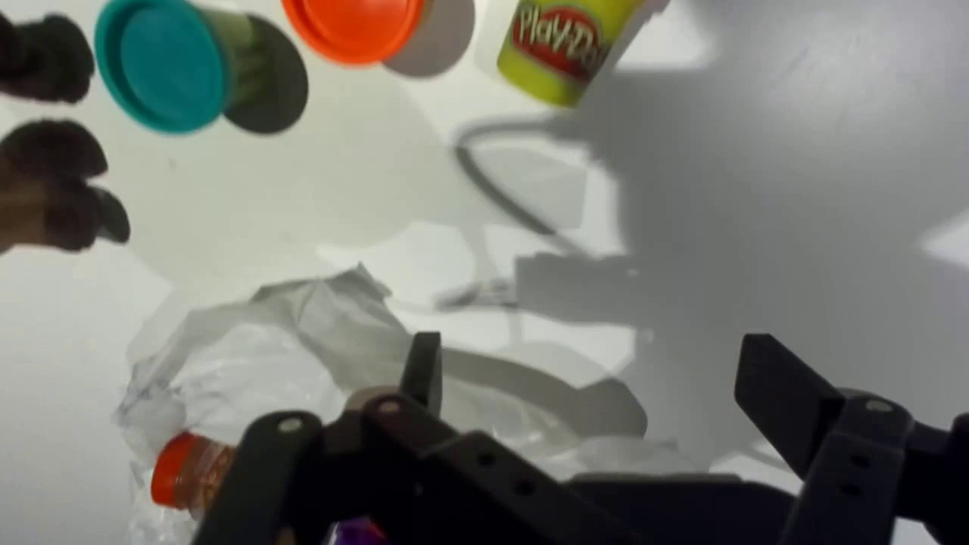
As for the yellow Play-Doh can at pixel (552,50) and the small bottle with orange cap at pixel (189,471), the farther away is the small bottle with orange cap.
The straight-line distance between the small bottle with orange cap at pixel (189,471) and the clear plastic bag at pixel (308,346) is 6.2 in.
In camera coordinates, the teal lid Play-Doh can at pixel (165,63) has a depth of 8.4 in.
